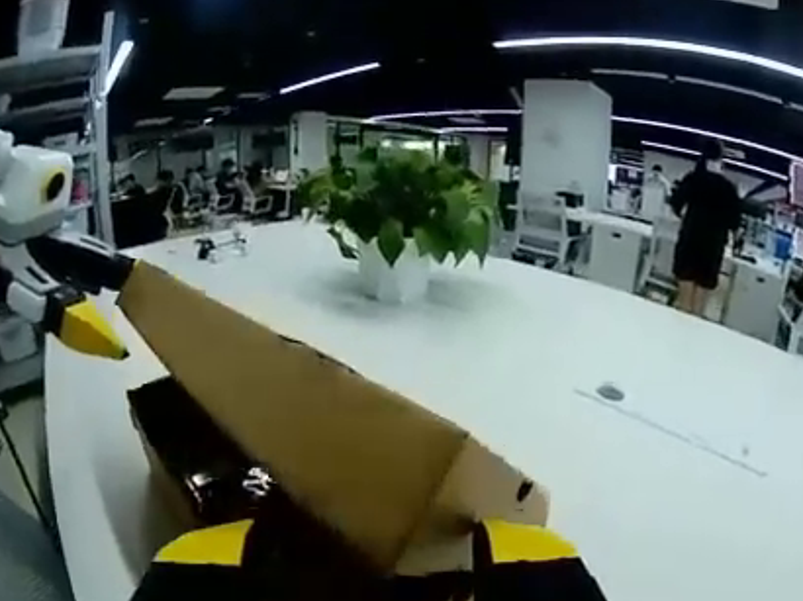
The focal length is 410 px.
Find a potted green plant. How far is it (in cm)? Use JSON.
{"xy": [404, 210], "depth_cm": 68.0}
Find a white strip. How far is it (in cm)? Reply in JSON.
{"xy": [533, 44], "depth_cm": 320.8}
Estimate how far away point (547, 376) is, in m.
0.52
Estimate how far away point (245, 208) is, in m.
5.75
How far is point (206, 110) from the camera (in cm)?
559.8
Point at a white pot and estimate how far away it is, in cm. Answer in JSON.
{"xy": [398, 282], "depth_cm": 77.2}
